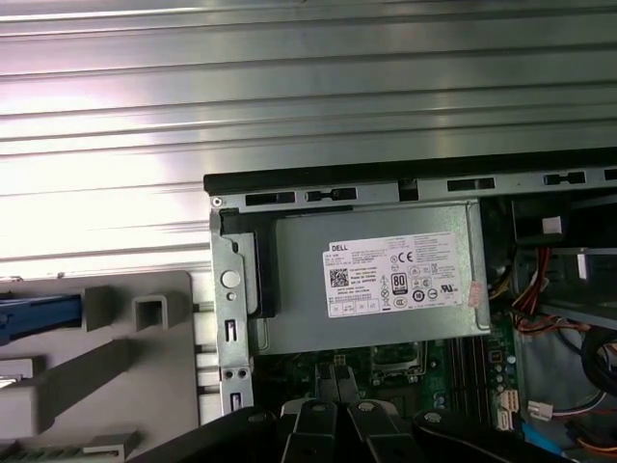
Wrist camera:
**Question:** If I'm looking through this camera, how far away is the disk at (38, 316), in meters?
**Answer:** 0.274

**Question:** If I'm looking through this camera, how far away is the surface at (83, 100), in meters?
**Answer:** 0.377

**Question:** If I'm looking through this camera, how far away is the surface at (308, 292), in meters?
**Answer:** 0.216

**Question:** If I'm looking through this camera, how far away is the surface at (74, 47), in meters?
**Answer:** 0.379

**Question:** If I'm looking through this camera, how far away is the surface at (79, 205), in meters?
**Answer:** 0.373

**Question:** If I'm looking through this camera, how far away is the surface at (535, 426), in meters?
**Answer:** 0.366

